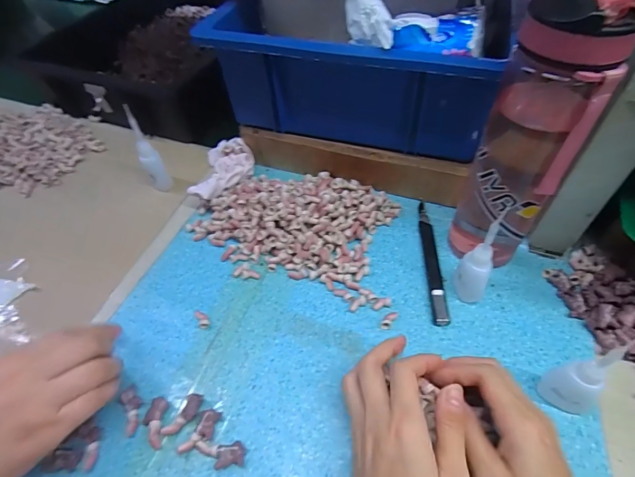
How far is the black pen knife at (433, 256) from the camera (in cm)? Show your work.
Edges: (420, 201), (442, 326)
Real span parallel to the image plane ~ 13.3 cm
Span in the image = sqrt((442 - 420)**2 + (326 - 201)**2) = 127 px
Focal length ~ 380 px
Distance = focal length * real span / span in the image = 380 * 13.3 / 127 = 39.8 cm
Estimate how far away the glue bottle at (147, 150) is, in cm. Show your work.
Edges: (122, 104), (166, 191)
Real span parallel to the image plane ~ 11.5 cm
Span in the image = sqrt((166 - 122)**2 + (191 - 104)**2) = 97 px
Distance = focal length * real span / span in the image = 380 * 11.5 / 97 = 45.1 cm
